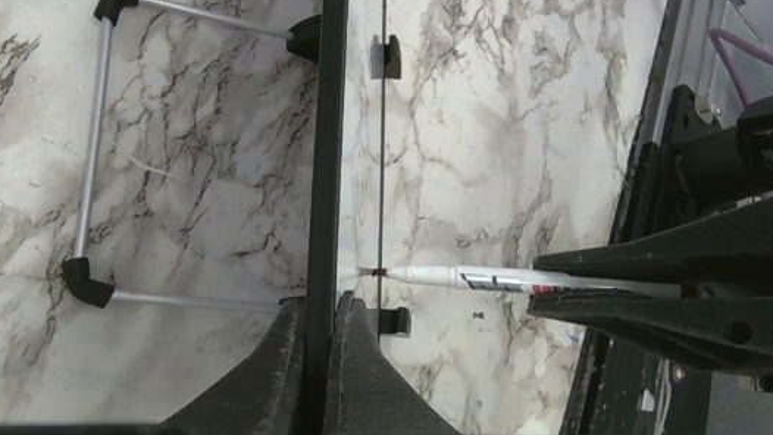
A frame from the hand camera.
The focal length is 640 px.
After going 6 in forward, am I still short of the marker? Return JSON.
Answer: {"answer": false}
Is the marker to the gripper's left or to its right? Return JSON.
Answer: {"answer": "right"}
